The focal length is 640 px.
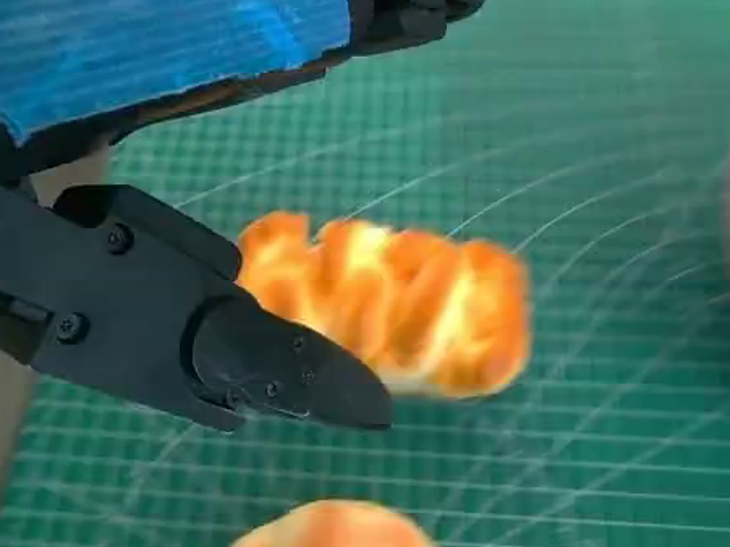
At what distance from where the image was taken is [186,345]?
93 mm

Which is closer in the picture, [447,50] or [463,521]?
[463,521]

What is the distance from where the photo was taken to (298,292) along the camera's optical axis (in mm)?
224

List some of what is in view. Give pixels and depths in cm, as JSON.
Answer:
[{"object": "oblong bread", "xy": [392, 298], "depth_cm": 22.2}]

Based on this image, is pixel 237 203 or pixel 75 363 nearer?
pixel 75 363

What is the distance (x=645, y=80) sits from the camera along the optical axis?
1.028 ft

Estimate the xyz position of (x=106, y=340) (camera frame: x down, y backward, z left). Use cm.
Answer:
(0.9, -8.5, 3.4)

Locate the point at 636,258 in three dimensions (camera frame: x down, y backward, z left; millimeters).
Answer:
(-7, -272, -117)

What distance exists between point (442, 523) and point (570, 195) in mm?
151

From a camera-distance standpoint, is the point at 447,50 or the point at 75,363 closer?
the point at 75,363

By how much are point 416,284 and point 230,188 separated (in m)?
0.11

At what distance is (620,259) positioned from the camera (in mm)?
272

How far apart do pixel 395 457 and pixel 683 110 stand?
21.7 cm

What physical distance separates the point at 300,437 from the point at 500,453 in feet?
0.25

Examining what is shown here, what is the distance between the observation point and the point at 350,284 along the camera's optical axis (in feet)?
0.73

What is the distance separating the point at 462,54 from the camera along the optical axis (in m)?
0.32

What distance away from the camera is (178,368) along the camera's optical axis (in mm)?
94

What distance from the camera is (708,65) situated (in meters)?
0.32
